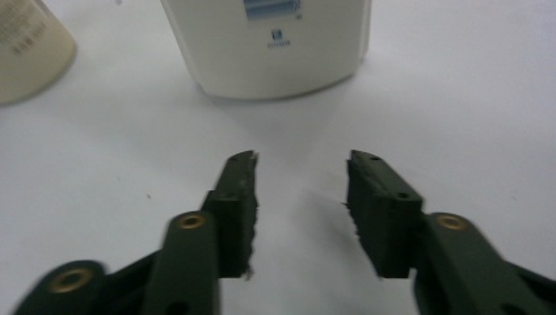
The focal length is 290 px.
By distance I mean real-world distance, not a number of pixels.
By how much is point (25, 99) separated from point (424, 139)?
246 mm

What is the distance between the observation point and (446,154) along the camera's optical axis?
0.13 meters

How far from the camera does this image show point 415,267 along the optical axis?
72mm

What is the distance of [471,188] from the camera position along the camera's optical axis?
12.4cm

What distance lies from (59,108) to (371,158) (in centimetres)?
19.4

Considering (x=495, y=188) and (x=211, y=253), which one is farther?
(x=495, y=188)

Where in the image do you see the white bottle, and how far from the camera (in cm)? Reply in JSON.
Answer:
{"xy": [268, 46], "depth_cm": 13.3}

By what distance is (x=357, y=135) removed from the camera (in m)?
0.14

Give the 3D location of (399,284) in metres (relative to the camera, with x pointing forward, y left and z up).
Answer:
(0.109, -0.047, -0.049)

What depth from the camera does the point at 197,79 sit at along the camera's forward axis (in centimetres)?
16.1

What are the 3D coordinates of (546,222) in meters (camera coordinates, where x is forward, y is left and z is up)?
(0.114, -0.108, -0.026)

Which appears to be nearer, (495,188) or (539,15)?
(495,188)

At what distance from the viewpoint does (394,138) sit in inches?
5.53

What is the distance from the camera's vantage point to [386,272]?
75 mm

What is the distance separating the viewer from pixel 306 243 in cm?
12.1

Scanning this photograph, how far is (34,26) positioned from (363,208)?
0.708 feet

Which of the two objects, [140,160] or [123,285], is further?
[140,160]

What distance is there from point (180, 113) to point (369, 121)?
0.11m
